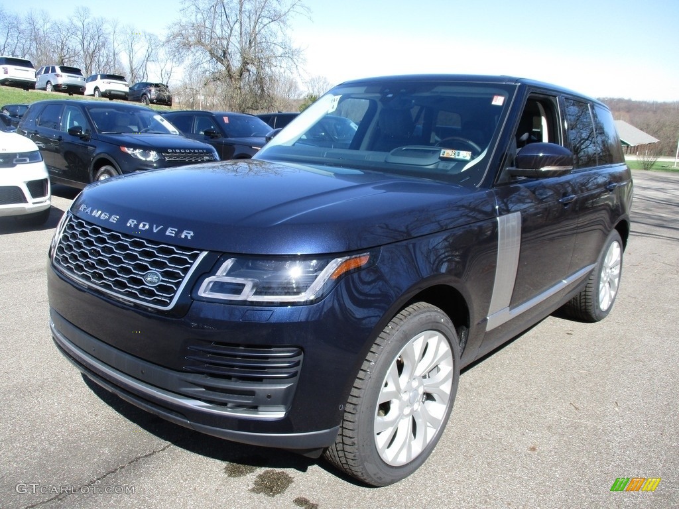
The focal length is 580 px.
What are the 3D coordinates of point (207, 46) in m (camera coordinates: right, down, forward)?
(-7.63, -12.02, 33.53)

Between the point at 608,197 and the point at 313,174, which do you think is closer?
the point at 313,174

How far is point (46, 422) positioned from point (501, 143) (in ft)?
9.28

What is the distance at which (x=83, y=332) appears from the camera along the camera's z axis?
2.58 meters

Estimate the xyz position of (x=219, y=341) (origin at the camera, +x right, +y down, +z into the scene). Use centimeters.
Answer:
(-44, 32, 214)

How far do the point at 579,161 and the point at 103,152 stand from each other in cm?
731

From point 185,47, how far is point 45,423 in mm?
33936

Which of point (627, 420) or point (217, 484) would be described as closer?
point (217, 484)

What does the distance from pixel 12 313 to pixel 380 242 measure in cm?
347

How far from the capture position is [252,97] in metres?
34.7

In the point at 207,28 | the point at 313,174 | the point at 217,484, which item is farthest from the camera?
the point at 207,28

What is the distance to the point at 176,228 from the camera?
2285 millimetres

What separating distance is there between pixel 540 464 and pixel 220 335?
1.78 meters

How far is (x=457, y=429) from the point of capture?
3.15 metres

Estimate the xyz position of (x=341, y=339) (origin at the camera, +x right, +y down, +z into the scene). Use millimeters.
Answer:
(6, 318, 2170)

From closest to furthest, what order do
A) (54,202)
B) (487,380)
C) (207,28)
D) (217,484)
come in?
(217,484), (487,380), (54,202), (207,28)

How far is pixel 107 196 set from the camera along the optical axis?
2.68m

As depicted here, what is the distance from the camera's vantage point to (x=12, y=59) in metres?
37.7

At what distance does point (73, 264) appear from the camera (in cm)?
267

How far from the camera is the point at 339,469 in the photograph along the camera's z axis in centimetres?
247

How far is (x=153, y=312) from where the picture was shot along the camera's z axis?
2.24 metres

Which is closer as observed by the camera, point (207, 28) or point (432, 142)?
point (432, 142)

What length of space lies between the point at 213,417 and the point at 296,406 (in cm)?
32
